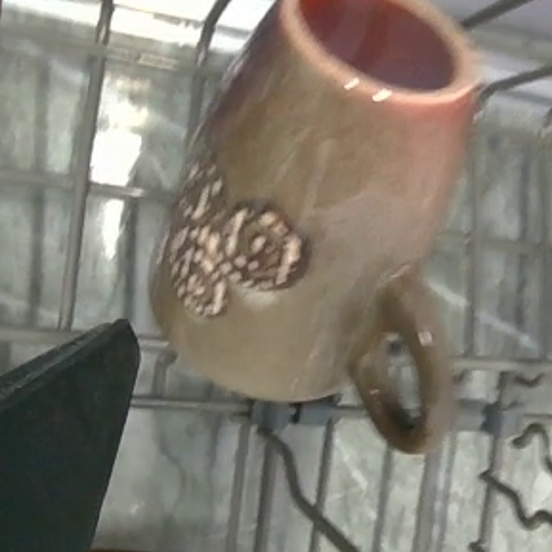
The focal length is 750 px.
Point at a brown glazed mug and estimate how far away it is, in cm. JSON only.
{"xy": [327, 149], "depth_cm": 14.5}
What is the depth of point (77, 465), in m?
0.12
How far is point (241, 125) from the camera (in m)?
0.15
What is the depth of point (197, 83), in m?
0.26
